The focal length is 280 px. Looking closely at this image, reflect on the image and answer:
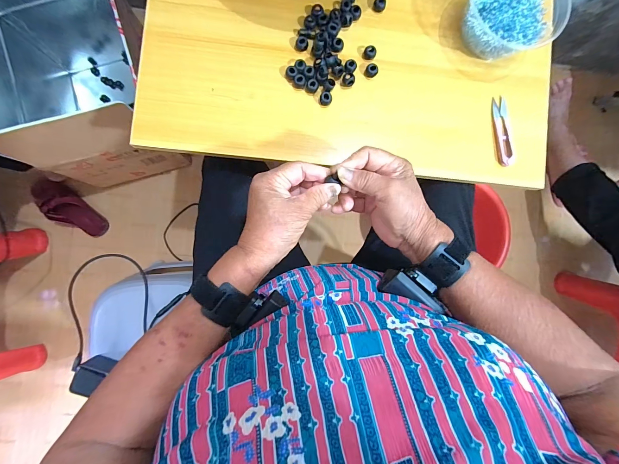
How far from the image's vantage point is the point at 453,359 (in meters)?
0.19

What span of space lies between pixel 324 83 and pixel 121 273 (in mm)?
859

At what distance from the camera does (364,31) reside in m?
0.40

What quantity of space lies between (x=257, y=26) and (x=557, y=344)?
1.683 feet

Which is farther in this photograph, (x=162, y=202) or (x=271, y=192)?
(x=162, y=202)

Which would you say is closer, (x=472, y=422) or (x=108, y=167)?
(x=472, y=422)

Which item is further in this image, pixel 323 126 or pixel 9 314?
pixel 9 314

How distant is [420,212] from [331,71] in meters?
0.24

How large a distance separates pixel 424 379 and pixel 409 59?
414mm

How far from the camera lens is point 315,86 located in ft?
1.27

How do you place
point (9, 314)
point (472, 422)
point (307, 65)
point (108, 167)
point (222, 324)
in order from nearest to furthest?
point (472, 422)
point (222, 324)
point (307, 65)
point (108, 167)
point (9, 314)

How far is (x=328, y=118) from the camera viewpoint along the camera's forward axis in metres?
0.40

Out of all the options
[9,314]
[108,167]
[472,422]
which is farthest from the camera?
[9,314]

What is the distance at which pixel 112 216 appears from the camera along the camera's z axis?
33.62 inches

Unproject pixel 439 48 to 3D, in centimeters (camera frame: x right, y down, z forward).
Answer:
(18.9, -26.6, 40.2)

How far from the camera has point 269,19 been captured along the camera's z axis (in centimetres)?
39.7

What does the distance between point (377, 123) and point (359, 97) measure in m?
0.05

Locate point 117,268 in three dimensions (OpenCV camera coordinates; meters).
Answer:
(-0.604, 0.114, 0.871)

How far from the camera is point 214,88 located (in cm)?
39.3

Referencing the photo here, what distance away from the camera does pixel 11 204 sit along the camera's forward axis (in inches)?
32.99

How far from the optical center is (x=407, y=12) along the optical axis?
403 mm

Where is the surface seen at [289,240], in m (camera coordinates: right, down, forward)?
(-0.020, 0.009, 0.279)

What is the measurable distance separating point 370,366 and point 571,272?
1.17m
